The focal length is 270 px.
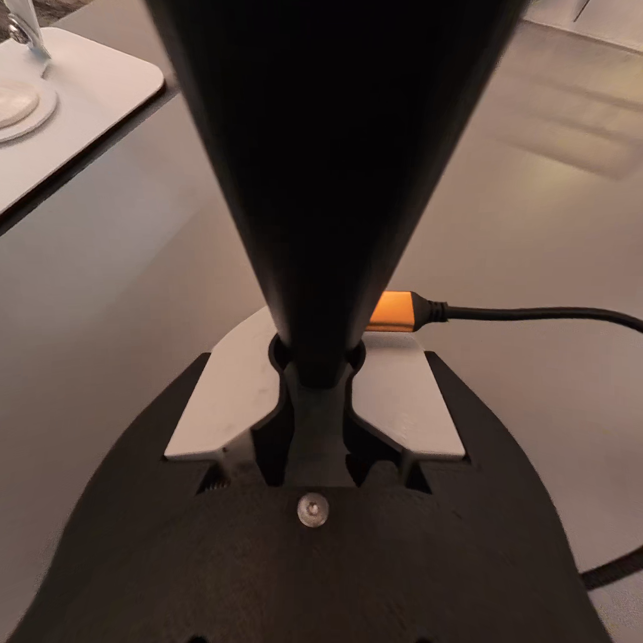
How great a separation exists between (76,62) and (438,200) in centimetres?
34.6

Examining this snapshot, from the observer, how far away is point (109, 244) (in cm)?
18.0

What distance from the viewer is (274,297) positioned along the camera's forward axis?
56 millimetres

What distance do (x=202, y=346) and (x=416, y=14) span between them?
161 mm

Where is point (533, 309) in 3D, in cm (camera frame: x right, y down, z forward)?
(12.4, -0.7, 15.7)

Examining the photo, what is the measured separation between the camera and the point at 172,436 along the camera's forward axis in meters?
0.067

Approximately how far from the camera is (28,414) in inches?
5.54

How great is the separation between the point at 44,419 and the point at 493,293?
0.267 metres

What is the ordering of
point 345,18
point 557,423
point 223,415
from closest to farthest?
point 345,18 → point 223,415 → point 557,423

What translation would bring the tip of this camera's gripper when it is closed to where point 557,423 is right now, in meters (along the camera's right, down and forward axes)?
(0.129, 0.065, 0.003)

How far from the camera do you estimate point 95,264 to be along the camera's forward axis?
17.5 cm

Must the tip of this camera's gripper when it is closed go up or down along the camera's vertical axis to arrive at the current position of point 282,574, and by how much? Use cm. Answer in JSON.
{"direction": "down", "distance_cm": 4.9}

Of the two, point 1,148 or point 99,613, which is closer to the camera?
point 99,613

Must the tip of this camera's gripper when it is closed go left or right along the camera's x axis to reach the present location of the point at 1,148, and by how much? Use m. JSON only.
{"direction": "left", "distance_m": 0.242}

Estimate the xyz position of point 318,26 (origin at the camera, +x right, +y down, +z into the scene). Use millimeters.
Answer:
(0, -23, 21)

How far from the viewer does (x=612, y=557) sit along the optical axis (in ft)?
0.411

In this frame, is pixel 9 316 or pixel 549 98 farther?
pixel 549 98

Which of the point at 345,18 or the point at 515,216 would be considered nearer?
the point at 345,18

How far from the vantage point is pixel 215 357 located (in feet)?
0.299

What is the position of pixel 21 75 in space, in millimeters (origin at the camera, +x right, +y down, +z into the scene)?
(-257, -211, 231)

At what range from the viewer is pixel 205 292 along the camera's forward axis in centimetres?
17.0

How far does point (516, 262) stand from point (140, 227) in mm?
260

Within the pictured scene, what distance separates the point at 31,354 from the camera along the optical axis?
0.152 metres

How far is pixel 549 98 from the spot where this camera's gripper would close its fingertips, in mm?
312

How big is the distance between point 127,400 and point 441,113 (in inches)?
6.97

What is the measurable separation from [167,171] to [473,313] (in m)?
0.232

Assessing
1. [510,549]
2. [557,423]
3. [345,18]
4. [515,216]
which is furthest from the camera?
[515,216]
